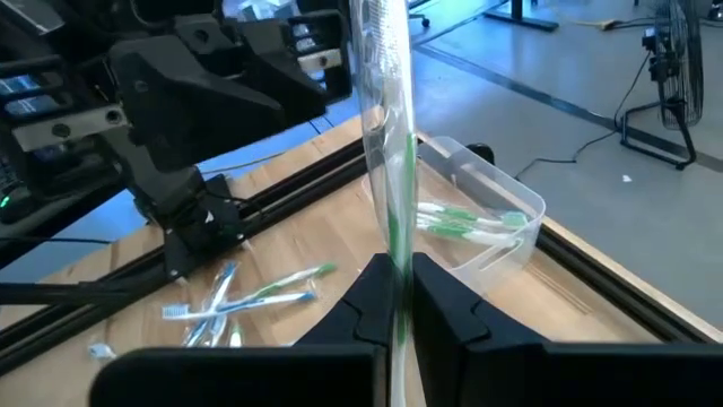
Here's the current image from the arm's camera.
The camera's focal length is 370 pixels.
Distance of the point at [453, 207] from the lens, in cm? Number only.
48.3
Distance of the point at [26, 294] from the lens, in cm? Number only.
46.4
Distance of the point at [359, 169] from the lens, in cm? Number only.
61.9
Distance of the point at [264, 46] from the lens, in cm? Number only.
17.9
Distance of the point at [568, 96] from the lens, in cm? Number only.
206.2
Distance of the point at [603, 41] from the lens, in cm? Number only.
238.4
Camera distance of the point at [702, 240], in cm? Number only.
126.7
